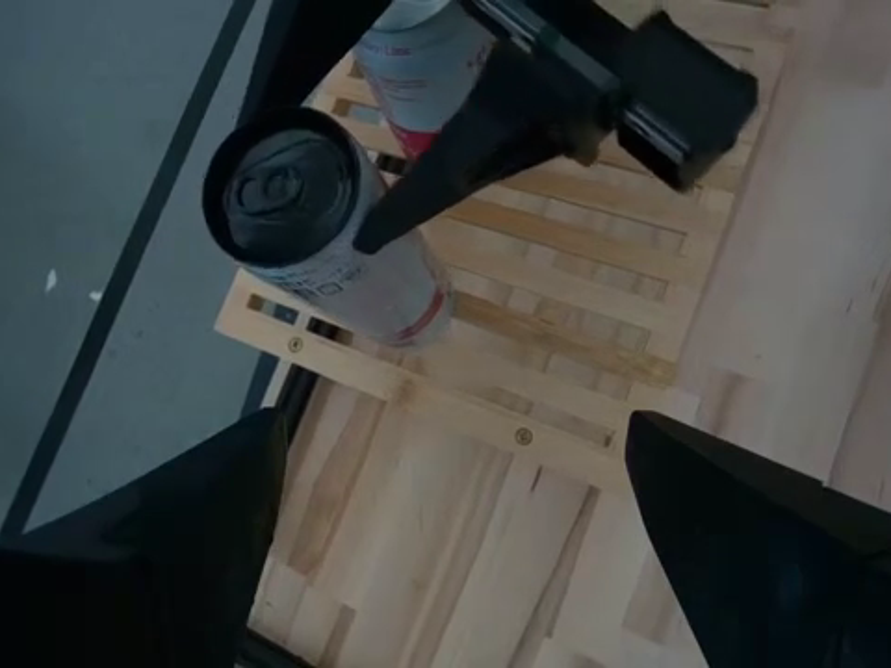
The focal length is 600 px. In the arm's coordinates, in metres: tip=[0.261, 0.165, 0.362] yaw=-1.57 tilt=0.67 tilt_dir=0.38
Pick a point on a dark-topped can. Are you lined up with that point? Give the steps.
Dark-topped can: pixel (314, 212)
Spot straight below the gripper: (572, 491)
Gap right in the image ≈ -0.057 m
Gap up in the image ≈ 0.077 m
Image right, in the arm's axes = (cos(yaw), sin(yaw)) = (cos(-1.57), sin(-1.57)) = (0.001, -1.000)
Image up, in the arm's axes = (-sin(yaw), cos(yaw)) = (1.000, 0.001)
Move = gap right × image right + gap up × image up = -0.057 × (0.001, -1.000) + 0.077 × (1.000, 0.001) = (0.077, 0.057) m
New position = tip + move = (0.261, 0.165) + (0.077, 0.057) = (0.338, 0.222) m
Length of the move = √(0.077² + 0.057²) = 0.096 m
Lined up (within 0.02 m)? 0.096 ≥ 0.02, so no
